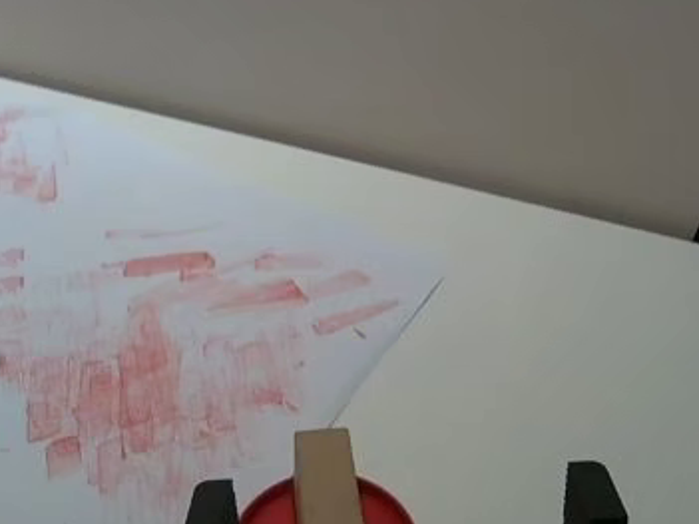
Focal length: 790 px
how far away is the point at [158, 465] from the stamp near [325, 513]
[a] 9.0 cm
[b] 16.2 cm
a

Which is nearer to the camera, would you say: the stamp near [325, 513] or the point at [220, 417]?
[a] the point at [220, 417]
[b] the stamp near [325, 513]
b

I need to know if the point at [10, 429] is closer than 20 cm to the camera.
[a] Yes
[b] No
b

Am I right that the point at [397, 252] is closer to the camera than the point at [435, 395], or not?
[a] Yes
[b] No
b

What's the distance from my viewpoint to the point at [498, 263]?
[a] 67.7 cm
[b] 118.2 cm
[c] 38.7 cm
c

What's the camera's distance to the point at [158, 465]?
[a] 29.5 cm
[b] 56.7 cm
a

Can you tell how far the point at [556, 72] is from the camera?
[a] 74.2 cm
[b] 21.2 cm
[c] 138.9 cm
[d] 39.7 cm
d

